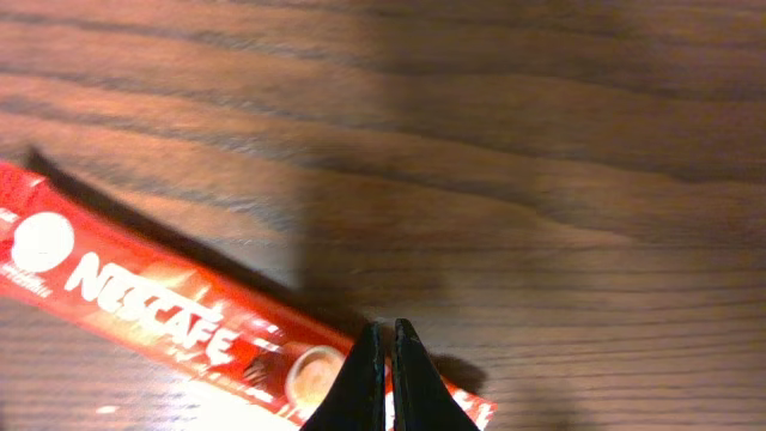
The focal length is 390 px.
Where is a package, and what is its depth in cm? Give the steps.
Position in the image: (84, 268)
Edges: (128, 346), (175, 254)
Size in pixels = √((175 − 128)² + (346 − 254)²) = 103 px
Actual size ≈ 2.9 cm
Distance from the camera = focal length × actual size / size in pixels = 390 × 2.9 / 103 = 11.0 cm
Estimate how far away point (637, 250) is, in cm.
12.3
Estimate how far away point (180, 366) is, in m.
0.11
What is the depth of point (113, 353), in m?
0.12
